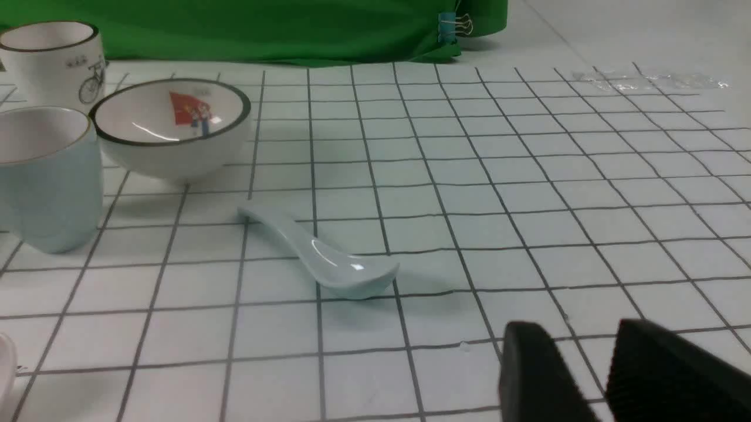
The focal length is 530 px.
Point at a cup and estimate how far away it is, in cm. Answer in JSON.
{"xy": [50, 157], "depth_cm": 29.8}
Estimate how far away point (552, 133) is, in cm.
50.9
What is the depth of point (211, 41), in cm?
60.0
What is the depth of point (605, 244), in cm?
37.8
